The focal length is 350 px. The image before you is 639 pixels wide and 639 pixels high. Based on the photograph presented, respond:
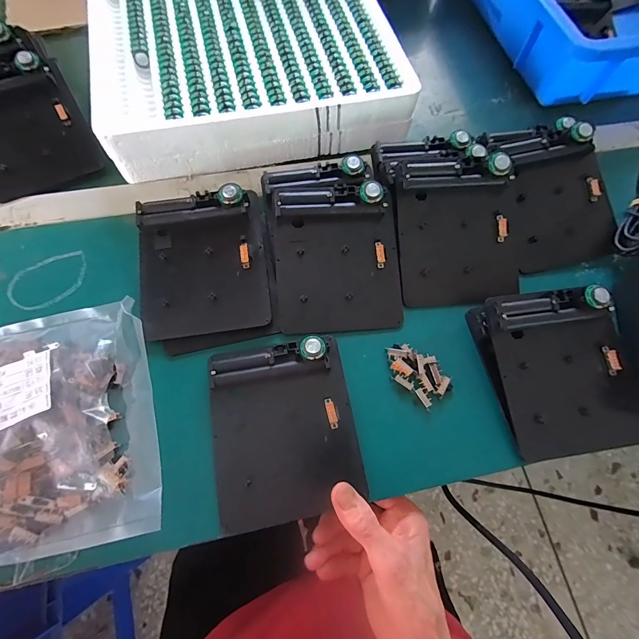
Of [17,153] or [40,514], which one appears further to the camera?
[17,153]

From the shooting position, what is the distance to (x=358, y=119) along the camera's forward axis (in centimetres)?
36.0

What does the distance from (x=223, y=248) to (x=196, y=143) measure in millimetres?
121

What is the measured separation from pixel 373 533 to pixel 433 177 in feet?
0.941

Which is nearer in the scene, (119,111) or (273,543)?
(119,111)

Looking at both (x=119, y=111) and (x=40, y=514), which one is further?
(x=119, y=111)

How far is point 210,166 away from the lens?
36.6 centimetres

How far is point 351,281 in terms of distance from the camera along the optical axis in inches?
12.17

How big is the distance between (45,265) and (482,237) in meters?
0.408

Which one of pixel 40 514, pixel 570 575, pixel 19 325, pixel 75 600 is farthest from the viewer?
pixel 570 575

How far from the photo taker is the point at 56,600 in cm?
44.9

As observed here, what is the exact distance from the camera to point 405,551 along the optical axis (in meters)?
0.236

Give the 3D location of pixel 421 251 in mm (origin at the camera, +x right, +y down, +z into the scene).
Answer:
(94, -62, 317)

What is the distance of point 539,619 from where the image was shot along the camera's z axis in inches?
33.70

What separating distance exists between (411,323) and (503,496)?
0.922 m

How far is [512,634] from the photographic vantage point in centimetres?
84.9

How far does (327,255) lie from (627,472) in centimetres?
124.8

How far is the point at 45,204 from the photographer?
34.8cm

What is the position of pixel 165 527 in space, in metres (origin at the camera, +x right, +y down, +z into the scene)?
(-0.105, 0.142, 0.236)

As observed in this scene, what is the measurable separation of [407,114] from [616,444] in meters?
0.365

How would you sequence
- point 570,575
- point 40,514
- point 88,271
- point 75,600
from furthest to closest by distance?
1. point 570,575
2. point 75,600
3. point 88,271
4. point 40,514

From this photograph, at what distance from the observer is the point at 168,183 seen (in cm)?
36.4

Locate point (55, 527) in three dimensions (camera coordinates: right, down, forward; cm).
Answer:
(-17.8, 14.0, 23.3)
